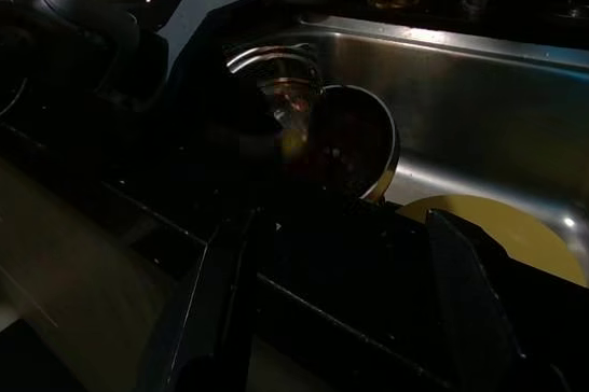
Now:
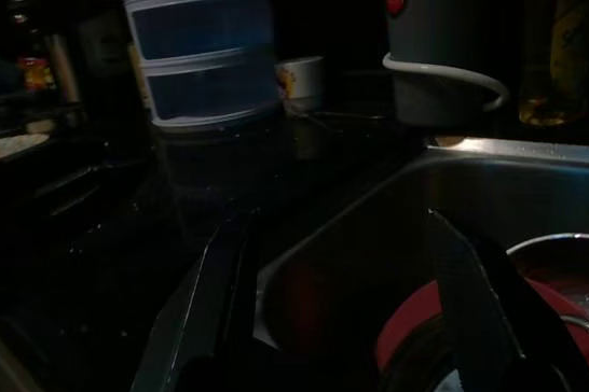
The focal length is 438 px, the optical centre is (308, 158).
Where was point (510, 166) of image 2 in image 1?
[350, 38]
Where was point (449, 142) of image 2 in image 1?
[315, 19]
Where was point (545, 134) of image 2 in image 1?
[383, 16]
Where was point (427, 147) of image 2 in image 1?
[300, 22]
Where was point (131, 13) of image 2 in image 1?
out of view
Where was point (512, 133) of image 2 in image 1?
[361, 13]
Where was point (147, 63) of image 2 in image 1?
out of view
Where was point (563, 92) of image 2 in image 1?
out of view
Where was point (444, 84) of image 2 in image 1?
out of view
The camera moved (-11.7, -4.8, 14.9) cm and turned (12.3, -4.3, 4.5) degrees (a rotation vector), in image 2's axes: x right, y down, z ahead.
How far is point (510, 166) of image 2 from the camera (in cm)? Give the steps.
In image 1: (350, 38)
Lens distortion: small
Corrected for the turn = (350, 38) rotated by (-12.3, 4.3, -4.5) degrees = (376, 130)
Disparity in x = 376 − 510 = -134 px
Pixels from centre = 376 − 308 = 68 px
Depth = (focal length × move right − pixels from centre × move ahead) / disparity = (438 × (-11.7) − 68 × 14.9) / (-134) = (-5124.6 − 1013.2) / (-134) = -6137.8 / (-134) = 45.8 cm
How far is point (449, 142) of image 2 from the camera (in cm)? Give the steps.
In image 1: (315, 19)
Lens distortion: small
Corrected for the turn = (315, 19) rotated by (-12.3, 4.3, -4.5) degrees = (340, 116)
Disparity in x = 340 − 449 = -109 px
Pixels from centre = 340 − 308 = 32 px
Depth = (focal length × move right − pixels from centre × move ahead) / disparity = (438 × (-11.7) − 32 × 14.9) / (-109) = (-5124.6 − 476.8) / (-109) = -5601.4 / (-109) = 51.4 cm
